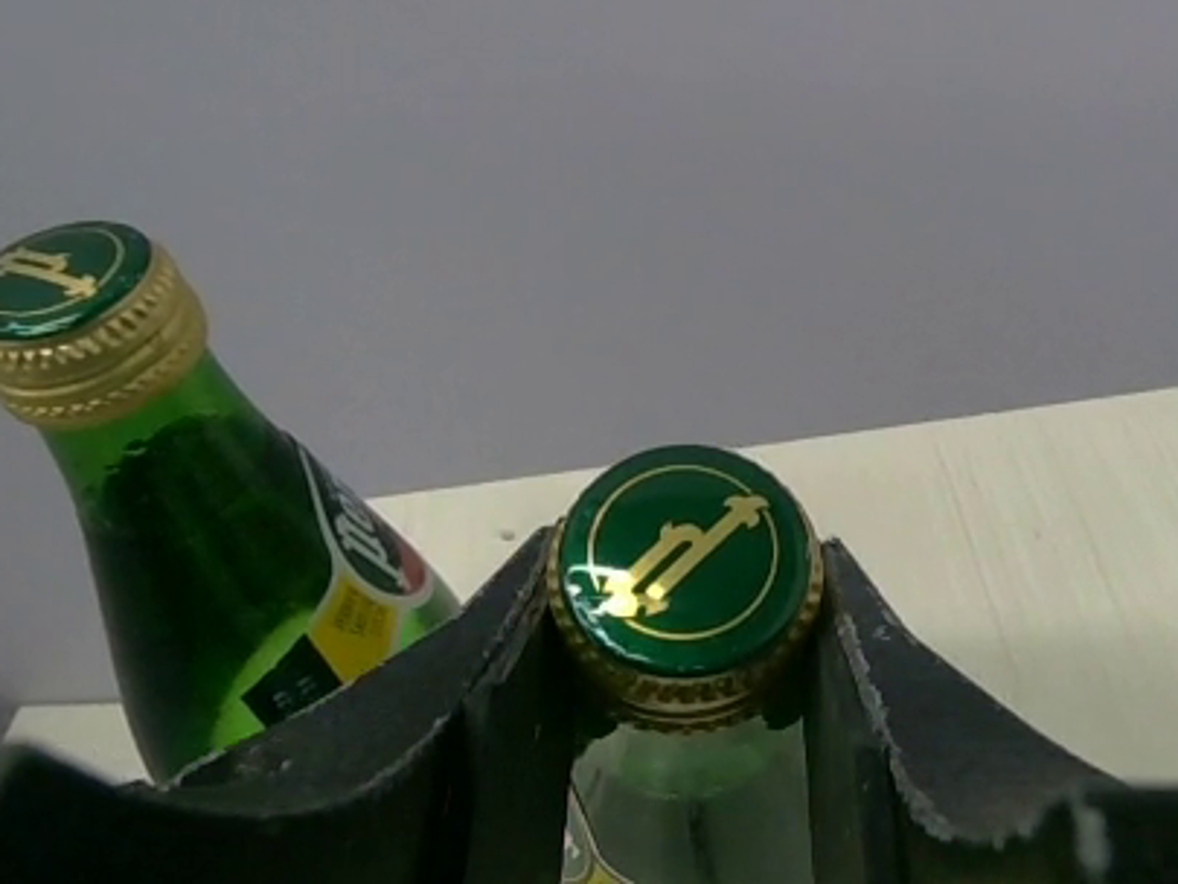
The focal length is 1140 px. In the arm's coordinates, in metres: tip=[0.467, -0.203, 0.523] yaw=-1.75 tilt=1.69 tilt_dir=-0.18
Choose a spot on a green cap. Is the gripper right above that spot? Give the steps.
Green cap: pixel (682, 556)
Going straight down, the gripper lands at: (701, 561)
Gap right in the image ≈ 0.000 m
Gap up in the image ≈ -0.016 m
Image right, in the arm's axes = (cos(yaw), sin(yaw)) = (cos(-1.75), sin(-1.75)) = (-0.178, -0.984)
Image up, in the arm's axes = (-sin(yaw), cos(yaw)) = (0.984, -0.178)
Move = gap right * image right + gap up * image up = 0.000 * (-0.178, -0.984) + (-0.016) * (0.984, -0.178) = (-0.016, 0.003) m
Goal = tip + move = (0.467, -0.203) + (-0.016, 0.003) = (0.451, -0.200) m
Distance to move = sqrt((-0.016)^2 + 0.003^2) = 0.016 m
Lined up (within 0.02 m)? 0.016 < 0.02, so yes
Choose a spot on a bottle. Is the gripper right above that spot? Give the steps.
Bottle: pixel (257, 585)
Going straight down, the gripper lands at: (701, 561)
Gap right in the image ≈ -0.073 m
Gap up in the image ≈ 0.015 m, after correcting for the viewing angle (in raw pixels, the point is below the landing spot)
Image right, in the arm's axes = (cos(yaw), sin(yaw)) = (cos(-1.75), sin(-1.75)) = (-0.178, -0.984)
Image up, in the arm's axes = (-sin(yaw), cos(yaw)) = (0.984, -0.178)
Move = gap right * image right + gap up * image up = -0.073 * (-0.178, -0.984) + 0.015 * (0.984, -0.178) = (0.028, 0.069) m
Goal = tip + move = (0.467, -0.203) + (0.028, 0.069) = (0.495, -0.134) m
Distance to move = sqrt(0.028^2 + 0.069^2) = 0.074 m
Lined up (within 0.02 m)? 0.074 >= 0.02, so no
